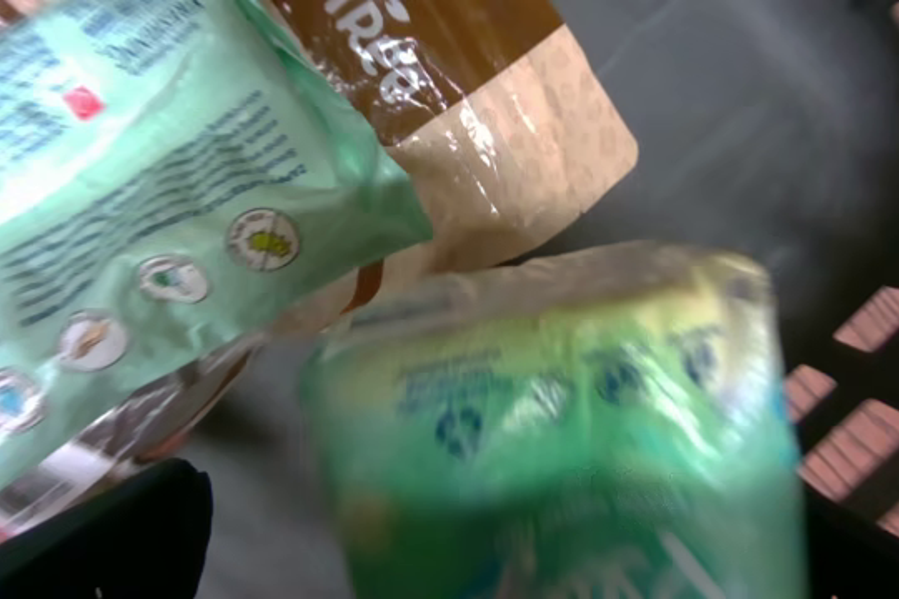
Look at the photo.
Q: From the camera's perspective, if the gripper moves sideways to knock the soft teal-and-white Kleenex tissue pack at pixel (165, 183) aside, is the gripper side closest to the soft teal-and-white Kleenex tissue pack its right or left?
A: left
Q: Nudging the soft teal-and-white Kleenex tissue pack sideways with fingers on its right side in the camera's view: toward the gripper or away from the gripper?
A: away from the gripper
